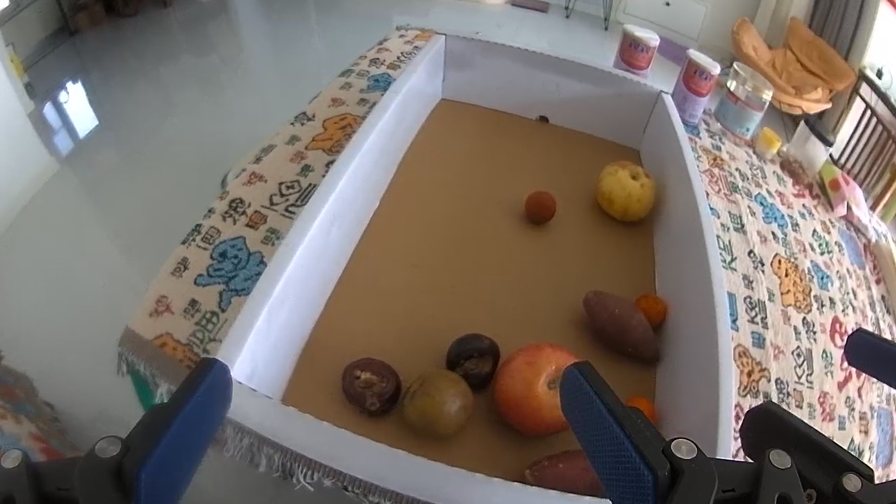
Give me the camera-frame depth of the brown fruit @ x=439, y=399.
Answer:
24.2 centimetres
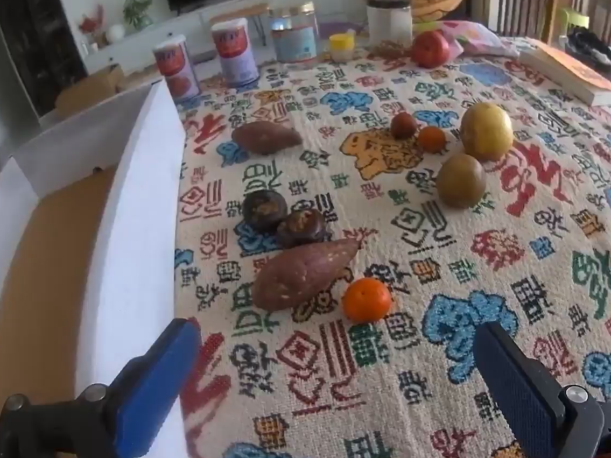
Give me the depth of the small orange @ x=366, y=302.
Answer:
22.3 centimetres
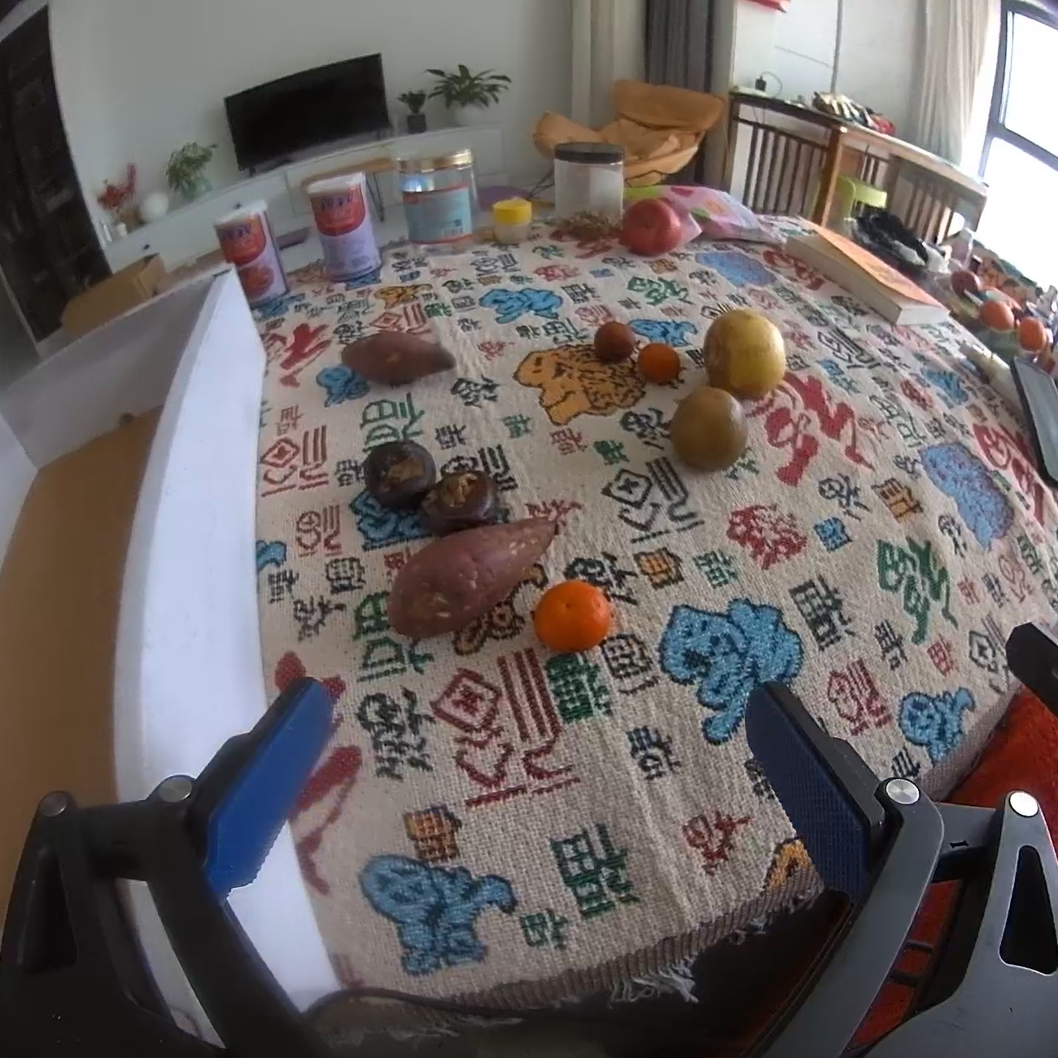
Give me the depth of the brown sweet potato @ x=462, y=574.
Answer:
21.4 centimetres
